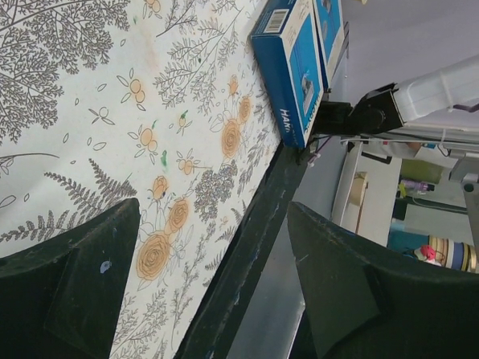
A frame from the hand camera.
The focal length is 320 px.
Distance of the box at pixel 283,35 from the gripper fingertips, in inches?

Measured from the fingertips, the box at pixel 283,35 is 9.5 inches away.

